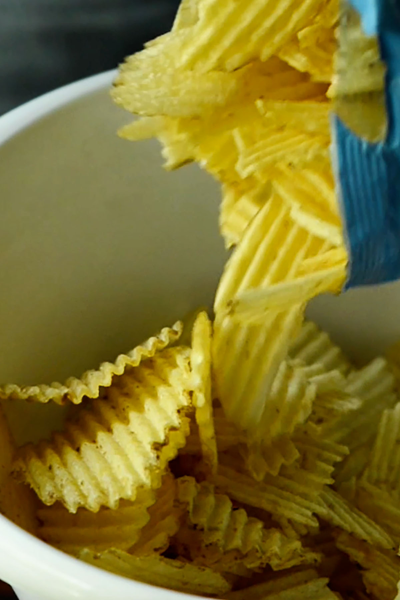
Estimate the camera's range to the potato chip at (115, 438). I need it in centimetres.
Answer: 33.8 centimeters
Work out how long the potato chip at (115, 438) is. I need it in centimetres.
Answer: 5.0 centimeters
